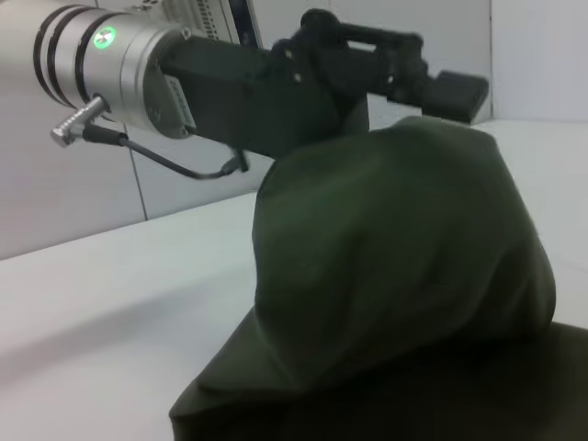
Q1. checking depth order, the surface at x=217, y=209 or the surface at x=403, y=367 nearer the camera?
A1. the surface at x=403, y=367

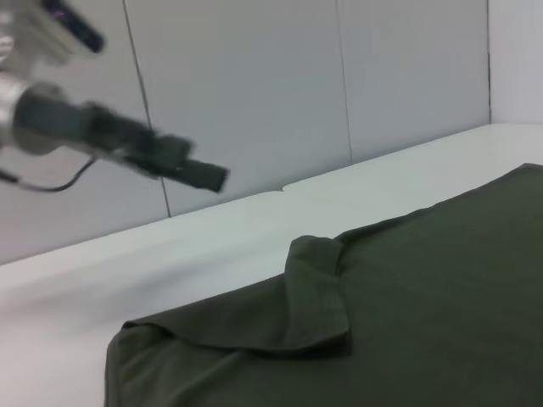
Q2. checking depth order, the grey panelled wall at x=254, y=84 or the surface at x=386, y=157 nearer the camera?
A2. the grey panelled wall at x=254, y=84

